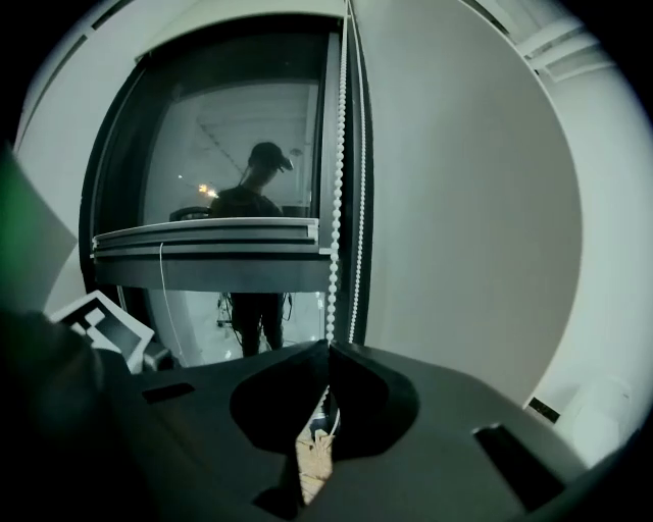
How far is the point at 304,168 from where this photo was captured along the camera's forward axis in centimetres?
26.0

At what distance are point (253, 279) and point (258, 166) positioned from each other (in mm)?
213

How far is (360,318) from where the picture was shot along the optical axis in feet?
0.832

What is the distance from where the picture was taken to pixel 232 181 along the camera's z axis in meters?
0.247

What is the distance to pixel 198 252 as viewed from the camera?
8.88 inches

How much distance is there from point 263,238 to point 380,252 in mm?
188

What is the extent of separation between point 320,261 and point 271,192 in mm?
157

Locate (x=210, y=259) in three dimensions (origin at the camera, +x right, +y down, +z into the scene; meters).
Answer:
(-0.217, -0.001, 0.245)

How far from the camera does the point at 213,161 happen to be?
23.7cm

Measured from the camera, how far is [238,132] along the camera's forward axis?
23.6 centimetres

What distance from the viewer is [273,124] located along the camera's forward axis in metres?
0.244

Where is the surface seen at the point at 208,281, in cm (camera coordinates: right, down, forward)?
(-22.8, 4.2, 25.0)

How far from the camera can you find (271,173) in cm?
25.5

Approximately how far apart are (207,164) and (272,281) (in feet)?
0.908
